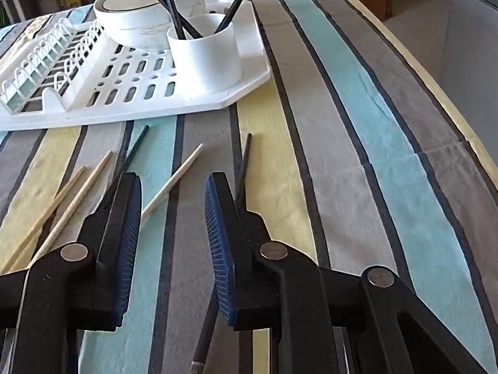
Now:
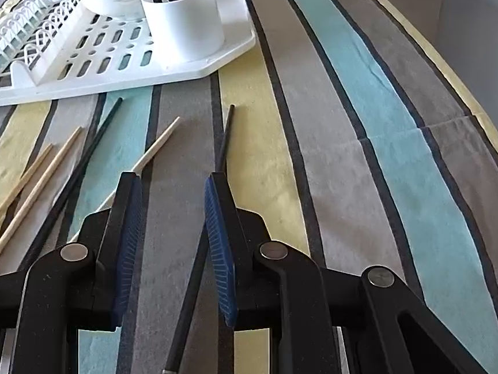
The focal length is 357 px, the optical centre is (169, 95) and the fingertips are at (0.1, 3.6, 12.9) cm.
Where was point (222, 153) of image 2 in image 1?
[241, 177]
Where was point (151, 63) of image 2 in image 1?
[175, 94]
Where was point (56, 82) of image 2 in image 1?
[85, 109]
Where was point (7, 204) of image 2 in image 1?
[43, 220]
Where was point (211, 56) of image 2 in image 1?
[231, 88]
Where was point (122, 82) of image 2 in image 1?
[148, 111]
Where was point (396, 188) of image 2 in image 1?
[394, 206]
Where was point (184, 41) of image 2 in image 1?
[206, 74]
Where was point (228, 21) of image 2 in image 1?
[245, 55]
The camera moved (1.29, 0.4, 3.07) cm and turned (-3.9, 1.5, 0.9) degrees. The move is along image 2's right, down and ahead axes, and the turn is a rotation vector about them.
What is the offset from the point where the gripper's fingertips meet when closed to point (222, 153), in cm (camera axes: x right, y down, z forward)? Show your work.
In image 1: (241, 177)
Lens distortion: too large to triangulate
Depth ≈ 23.5 cm
Right of the camera = (x - centre x) * depth / focal length = (222 - 169) * 23.5 / 357 = 3.5 cm
Down from the camera = (y - centre y) * depth / focal length = (153 - 95) * 23.5 / 357 = 3.8 cm
Offset = (right, down, depth) - fingertips = (3.5, 3.8, 23.5) - (0.1, 3.6, 12.9) = (3.4, 0.2, 10.6) cm
Is that point where the fingertips would close? no
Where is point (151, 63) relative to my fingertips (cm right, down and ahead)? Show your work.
In image 1: (175, 94)
Lens distortion: small
With the camera's turn undone = (175, 94) rotated by (3.9, -1.5, -0.9) degrees = (165, 70)
Parallax in x = 165 - 151 = 14 px
Pixels from centre = 165 - 169 = -4 px
Depth = (focal length * move right - pixels from centre * move ahead) / parallax = (357 * 1.29 - (-4) * 3.07) / 14 = (460.53 - (-12.28)) / 14 = 472.81 / 14 = 33.8 cm
Right of the camera = (x - centre x) * depth / focal length = (151 - 169) * 33.8 / 357 = -1.7 cm
Down from the camera = (y - centre y) * depth / focal length = (63 - 95) * 33.8 / 357 = -3.0 cm
Offset = (right, down, depth) - fingertips = (-1.7, -3.0, 33.8) - (0.1, 3.6, 12.9) = (-1.8, -6.6, 20.9) cm
Is that point where the fingertips would close? no
